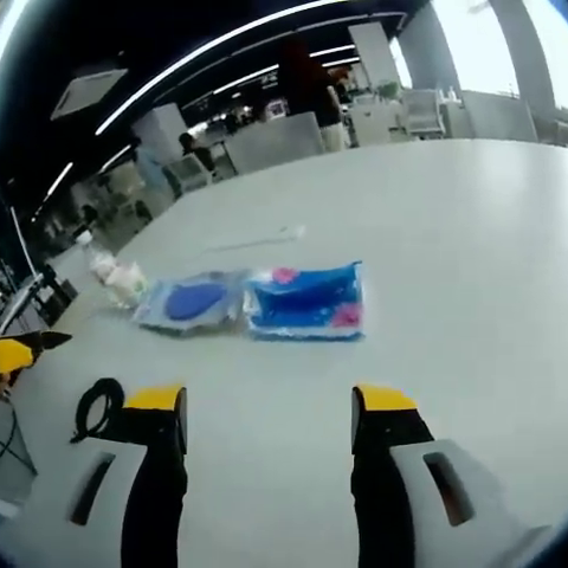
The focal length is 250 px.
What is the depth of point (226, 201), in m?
0.77
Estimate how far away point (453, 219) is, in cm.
30.7
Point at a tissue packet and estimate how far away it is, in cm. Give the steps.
Position in the image: (292, 304)
Endpoints: (243, 307), (361, 300)
Apparent size = sqrt((361 - 243)^2 + (307 - 300)^2) = 118 px
Actual size: about 13.6 cm
Distance = focal length * actual size / apparent size = 250 * 13.6 / 118 = 28.8 cm
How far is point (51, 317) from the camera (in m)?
1.34
